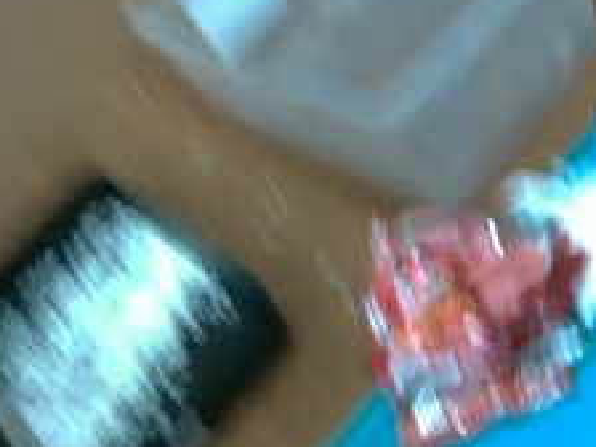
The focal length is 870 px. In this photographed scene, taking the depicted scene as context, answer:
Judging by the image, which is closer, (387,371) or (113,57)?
(387,371)

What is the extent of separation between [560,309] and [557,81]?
0.188 m

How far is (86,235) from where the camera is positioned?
2.233 ft

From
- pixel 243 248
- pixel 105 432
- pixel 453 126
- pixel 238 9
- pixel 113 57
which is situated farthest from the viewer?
pixel 113 57

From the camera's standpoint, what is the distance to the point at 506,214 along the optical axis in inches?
19.22

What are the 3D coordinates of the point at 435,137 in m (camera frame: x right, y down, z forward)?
(0.076, -0.047, 0.468)

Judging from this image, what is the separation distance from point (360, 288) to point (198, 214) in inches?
6.84

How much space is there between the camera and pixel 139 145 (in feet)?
2.431

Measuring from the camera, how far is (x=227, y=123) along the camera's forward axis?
696 millimetres

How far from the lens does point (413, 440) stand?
40.5 centimetres

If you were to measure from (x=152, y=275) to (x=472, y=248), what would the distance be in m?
0.258

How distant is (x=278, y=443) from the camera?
46.9 cm

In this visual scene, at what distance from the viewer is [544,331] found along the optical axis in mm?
401

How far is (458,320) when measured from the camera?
42.1 cm

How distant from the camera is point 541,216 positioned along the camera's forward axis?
16.14 inches

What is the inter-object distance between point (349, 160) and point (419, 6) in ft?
0.558

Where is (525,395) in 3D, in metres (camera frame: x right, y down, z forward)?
(0.107, 0.080, 0.397)

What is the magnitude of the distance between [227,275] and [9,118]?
381 millimetres

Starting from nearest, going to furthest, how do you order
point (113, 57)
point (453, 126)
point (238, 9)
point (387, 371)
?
point (387, 371) → point (453, 126) → point (238, 9) → point (113, 57)

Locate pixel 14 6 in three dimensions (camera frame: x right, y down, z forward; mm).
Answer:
(-255, -197, 805)

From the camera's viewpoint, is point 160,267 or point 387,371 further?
point 160,267

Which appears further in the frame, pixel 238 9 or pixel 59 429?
pixel 238 9

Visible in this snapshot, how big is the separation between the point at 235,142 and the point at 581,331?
0.343 meters
